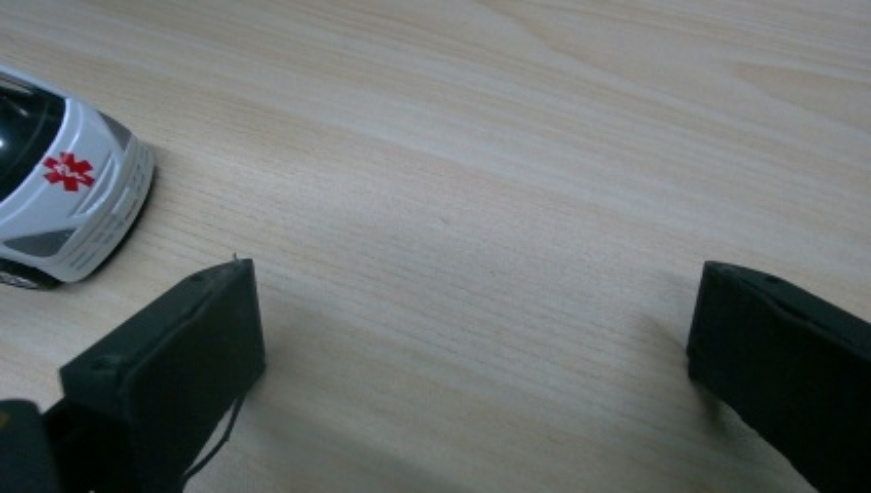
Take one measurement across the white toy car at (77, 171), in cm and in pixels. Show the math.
True size ≈ 4.0 cm
Endpoints: (77, 99), (77, 280)
Size in pixels = 280 − 99 = 181 px
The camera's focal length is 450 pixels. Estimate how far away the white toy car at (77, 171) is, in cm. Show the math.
Distance from the camera = focal length × true size / size in pixels = 450 × 4.0 / 181 = 9.9 cm
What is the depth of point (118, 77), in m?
0.135
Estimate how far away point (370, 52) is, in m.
0.139
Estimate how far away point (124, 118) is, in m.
0.127
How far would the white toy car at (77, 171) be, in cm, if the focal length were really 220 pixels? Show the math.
Distance from the camera = focal length × true size / size in pixels = 220 × 4.0 / 181 = 4.9 cm
